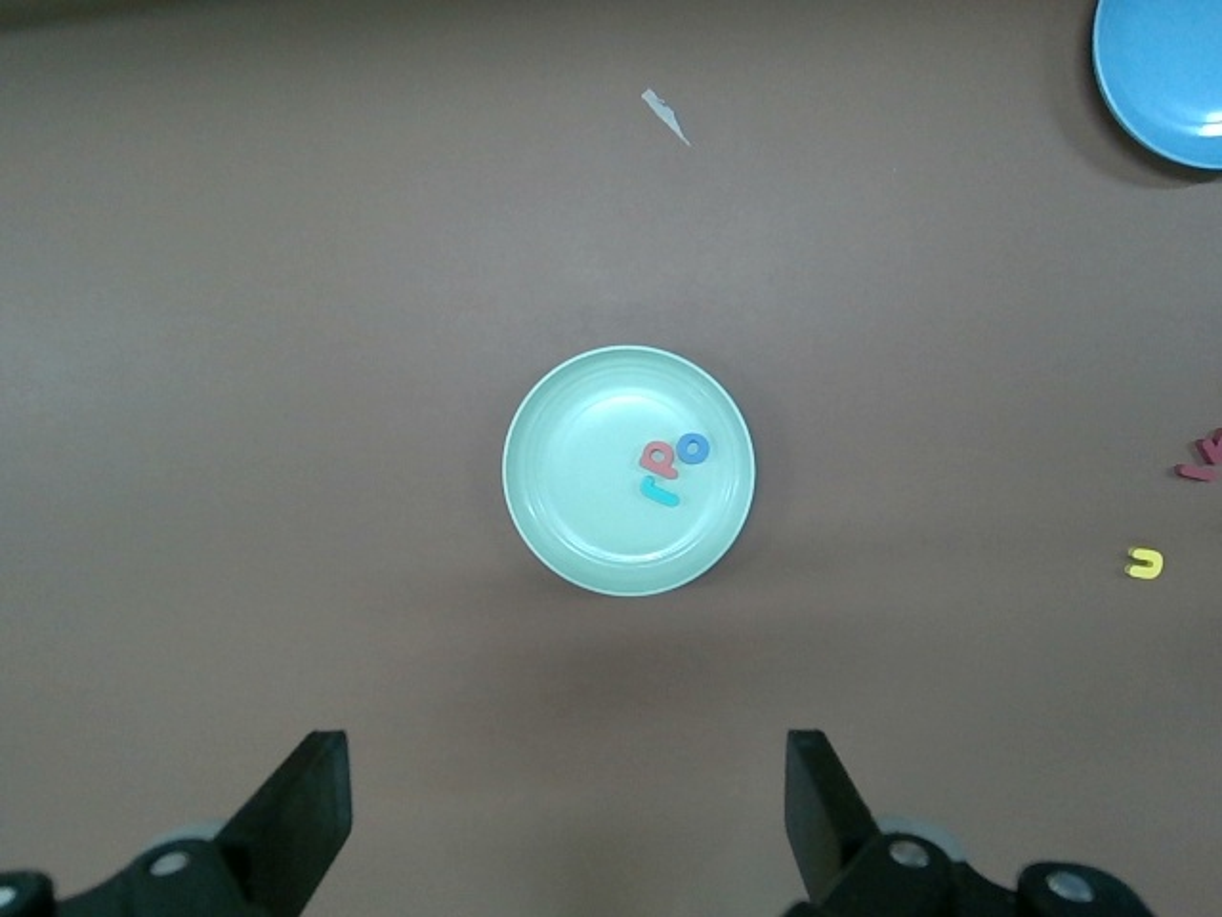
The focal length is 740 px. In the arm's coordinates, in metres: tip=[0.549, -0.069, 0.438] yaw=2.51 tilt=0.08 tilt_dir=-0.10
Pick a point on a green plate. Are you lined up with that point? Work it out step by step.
Green plate: pixel (631, 459)
Going straight down, the gripper lands at: (642, 473)
Gap right in the picture ≈ -0.010 m
Gap up in the picture ≈ 0.012 m
Picture right, in the arm's axes = (cos(yaw), sin(yaw)) = (cos(2.51), sin(2.51)) = (-0.807, 0.590)
Picture up, in the arm's axes = (-sin(yaw), cos(yaw)) = (-0.590, -0.807)
Move = gap right · picture right + gap up · picture up = -0.010 · (-0.807, 0.590) + 0.012 · (-0.590, -0.807) = (0.001, -0.016) m
Goal = tip + move = (0.549, -0.069) + (0.001, -0.016) = (0.550, -0.085) m
Length of the move = √(0.001² + (-0.016)²) = 0.016 m
Lined up (within 0.02 m)? 0.016 < 0.02, so yes
